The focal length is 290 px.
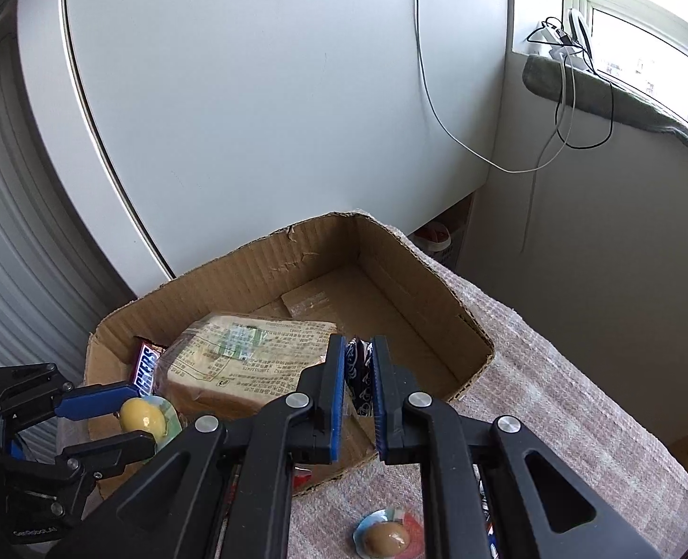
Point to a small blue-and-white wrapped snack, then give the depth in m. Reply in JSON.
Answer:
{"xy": [359, 373], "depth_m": 0.110}

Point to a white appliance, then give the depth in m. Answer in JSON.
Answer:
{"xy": [258, 114], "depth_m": 0.216}

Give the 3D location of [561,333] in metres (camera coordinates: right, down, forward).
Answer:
(0.533, 0.139, 0.560)

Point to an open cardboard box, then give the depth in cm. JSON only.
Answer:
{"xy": [399, 260], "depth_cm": 21.3}

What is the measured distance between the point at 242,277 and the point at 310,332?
0.277 feet

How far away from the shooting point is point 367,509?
0.468 feet

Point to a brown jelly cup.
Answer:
(387, 538)

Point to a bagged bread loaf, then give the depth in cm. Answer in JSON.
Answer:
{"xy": [239, 364], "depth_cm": 16.2}

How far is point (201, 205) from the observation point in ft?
0.768

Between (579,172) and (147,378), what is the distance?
67.1cm

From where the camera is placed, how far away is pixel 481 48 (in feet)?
1.043

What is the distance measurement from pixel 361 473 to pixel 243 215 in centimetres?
24.5

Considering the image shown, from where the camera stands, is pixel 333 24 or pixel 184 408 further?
pixel 333 24

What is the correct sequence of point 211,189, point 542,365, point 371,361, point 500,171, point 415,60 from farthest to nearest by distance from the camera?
1. point 500,171
2. point 415,60
3. point 211,189
4. point 542,365
5. point 371,361

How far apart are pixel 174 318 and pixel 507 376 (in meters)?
0.272

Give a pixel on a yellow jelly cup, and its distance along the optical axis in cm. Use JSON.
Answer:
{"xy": [142, 416], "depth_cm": 10.6}

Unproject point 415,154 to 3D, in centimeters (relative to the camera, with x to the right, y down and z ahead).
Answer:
(10.2, -17.8, 37.9)

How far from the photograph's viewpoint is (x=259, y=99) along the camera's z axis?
8.18 inches

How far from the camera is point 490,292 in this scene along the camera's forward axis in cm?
72.6

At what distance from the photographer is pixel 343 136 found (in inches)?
11.36

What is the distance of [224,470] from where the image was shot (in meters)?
0.061

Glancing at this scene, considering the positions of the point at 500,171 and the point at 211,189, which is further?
the point at 500,171

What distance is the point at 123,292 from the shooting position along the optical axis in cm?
33.4
